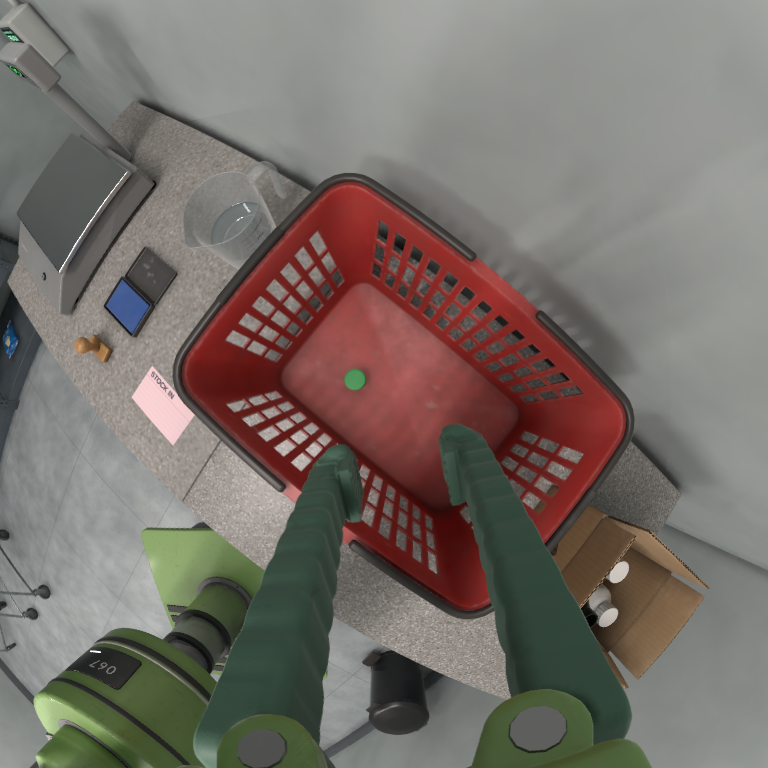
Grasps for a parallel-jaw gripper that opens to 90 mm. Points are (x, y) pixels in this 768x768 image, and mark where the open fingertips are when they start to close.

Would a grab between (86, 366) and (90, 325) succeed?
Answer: Yes

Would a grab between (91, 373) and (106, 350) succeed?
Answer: No

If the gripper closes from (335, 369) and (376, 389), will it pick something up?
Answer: Yes

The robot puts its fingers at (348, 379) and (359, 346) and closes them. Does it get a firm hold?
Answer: No

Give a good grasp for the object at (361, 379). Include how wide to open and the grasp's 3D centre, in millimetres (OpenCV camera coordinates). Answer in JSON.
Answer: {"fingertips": [[350, 396], [360, 363]], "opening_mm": 52, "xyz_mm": [-43, -6, 557]}

